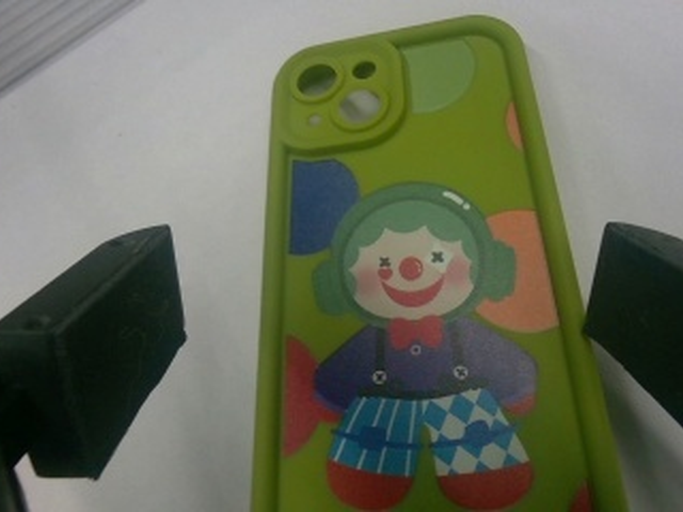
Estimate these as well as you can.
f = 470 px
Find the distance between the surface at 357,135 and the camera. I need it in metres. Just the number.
0.131

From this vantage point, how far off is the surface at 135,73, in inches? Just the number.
7.2

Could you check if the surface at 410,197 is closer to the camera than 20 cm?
yes

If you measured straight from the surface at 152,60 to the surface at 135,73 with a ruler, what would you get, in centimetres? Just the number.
0.8

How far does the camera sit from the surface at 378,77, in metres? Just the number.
0.139

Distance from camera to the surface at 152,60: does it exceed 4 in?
yes

